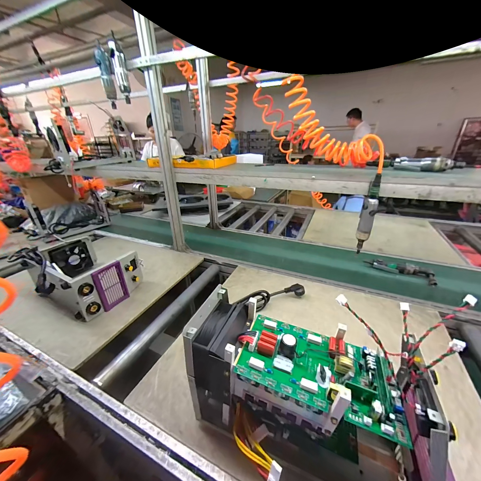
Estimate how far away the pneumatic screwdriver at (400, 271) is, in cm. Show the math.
Edges: (364, 261), (437, 282)
True size across the view ≈ 31.2 cm
Apparent size = √((437 − 364)² + (282 − 261)²) = 76 px
Focal length ≈ 210 px
Distance from the camera = focal length × true size ÷ apparent size = 210 × 31.2 ÷ 76 = 86.2 cm
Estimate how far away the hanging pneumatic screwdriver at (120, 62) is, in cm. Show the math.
Edges: (111, 31), (129, 104)
True size across the view ≈ 27.4 cm
Apparent size = √((129 − 111)² + (104 − 31)²) = 75 px
Distance from the camera = focal length × true size ÷ apparent size = 210 × 27.4 ÷ 75 = 76.7 cm
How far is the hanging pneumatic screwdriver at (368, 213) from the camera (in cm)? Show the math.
Edges: (379, 173), (358, 253)
True size across the view ≈ 27.2 cm
Apparent size = √((379 − 358)² + (253 − 173)²) = 83 px
Distance from the camera = focal length × true size ÷ apparent size = 210 × 27.2 ÷ 83 = 68.8 cm
